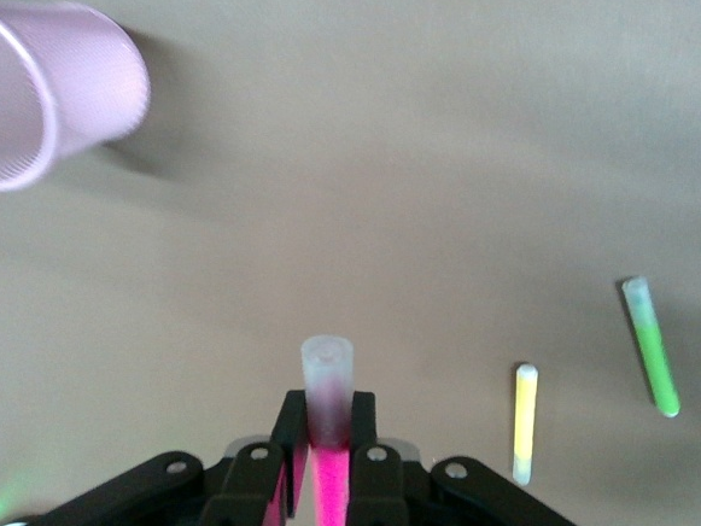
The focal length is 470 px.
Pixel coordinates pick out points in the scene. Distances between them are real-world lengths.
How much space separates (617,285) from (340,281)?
7.91 inches

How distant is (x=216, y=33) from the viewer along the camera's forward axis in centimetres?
28.1

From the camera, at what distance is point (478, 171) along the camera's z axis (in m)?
0.305

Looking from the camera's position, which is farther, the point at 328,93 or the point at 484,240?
the point at 484,240

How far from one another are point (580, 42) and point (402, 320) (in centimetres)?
21.9

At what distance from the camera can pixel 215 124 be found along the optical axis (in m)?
0.308

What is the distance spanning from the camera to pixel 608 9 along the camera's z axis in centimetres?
25.3

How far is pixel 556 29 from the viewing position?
0.261 metres

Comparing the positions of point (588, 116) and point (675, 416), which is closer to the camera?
point (588, 116)

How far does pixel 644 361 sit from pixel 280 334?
0.286 m

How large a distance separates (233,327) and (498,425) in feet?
0.800

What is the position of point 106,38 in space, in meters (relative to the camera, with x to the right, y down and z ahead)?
(-0.140, -0.129, 0.268)

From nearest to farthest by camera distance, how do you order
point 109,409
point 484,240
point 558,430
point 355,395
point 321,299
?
point 355,395 < point 484,240 < point 321,299 < point 558,430 < point 109,409

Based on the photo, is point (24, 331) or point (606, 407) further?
point (24, 331)

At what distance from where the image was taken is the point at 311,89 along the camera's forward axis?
291mm

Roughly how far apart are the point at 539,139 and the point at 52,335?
0.423 metres

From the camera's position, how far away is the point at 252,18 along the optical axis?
27.5cm

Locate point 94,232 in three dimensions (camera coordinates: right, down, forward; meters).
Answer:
(-0.195, -0.023, 0.357)

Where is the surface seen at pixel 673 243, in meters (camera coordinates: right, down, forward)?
(0.221, -0.014, 0.313)

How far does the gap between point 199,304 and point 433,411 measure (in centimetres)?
21.8

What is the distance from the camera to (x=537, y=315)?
35.1 centimetres

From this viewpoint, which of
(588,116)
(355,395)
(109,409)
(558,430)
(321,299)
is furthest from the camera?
(109,409)

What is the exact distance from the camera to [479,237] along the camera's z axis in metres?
0.326
